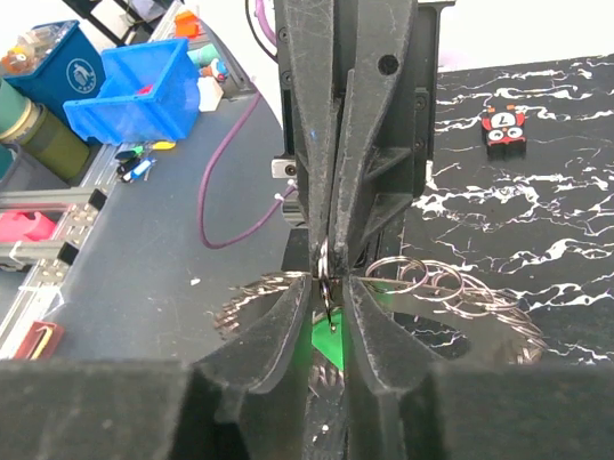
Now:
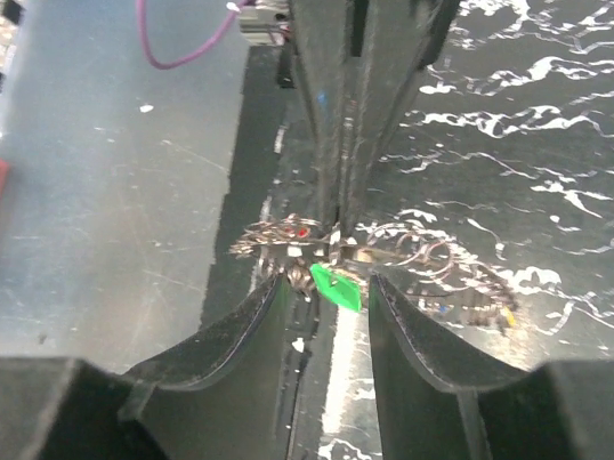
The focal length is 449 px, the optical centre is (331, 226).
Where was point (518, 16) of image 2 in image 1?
[532, 204]
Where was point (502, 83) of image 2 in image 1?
[523, 263]
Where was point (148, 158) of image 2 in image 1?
[191, 327]
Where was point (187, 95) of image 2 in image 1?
[233, 270]
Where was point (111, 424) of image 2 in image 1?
on the gripper
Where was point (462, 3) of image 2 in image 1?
[479, 194]
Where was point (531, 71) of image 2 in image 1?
[549, 251]
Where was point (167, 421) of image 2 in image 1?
on the gripper
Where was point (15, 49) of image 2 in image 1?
[92, 229]
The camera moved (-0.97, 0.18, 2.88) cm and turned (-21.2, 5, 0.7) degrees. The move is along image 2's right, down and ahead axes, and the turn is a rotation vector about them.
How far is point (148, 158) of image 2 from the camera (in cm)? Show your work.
In image 1: (191, 327)
Lens distortion: small
With the camera's turn undone = (191, 327) rotated by (21.2, -5, -0.7) degrees = (149, 161)
Parallax in y = 161 − 158 = 3 px, too small to triangulate
Depth by eye ≈ 54.6 cm
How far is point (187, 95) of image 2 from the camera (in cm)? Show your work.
In image 1: (233, 270)
Lens distortion: small
With the camera's turn undone = (233, 270) rotated by (21.2, -5, -0.7) degrees = (186, 101)
Parallax in y = 101 − 95 = 6 px, too small to triangulate
Depth by eye ≈ 55.3 cm
